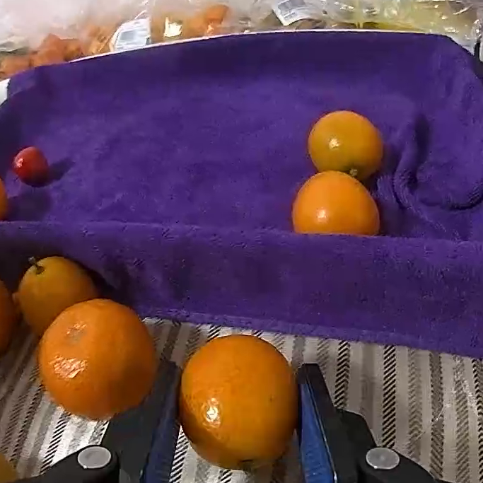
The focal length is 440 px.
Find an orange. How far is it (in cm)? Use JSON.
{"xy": [239, 402], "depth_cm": 9.8}
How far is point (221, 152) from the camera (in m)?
0.23
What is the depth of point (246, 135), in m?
0.24
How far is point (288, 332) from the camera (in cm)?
15.2
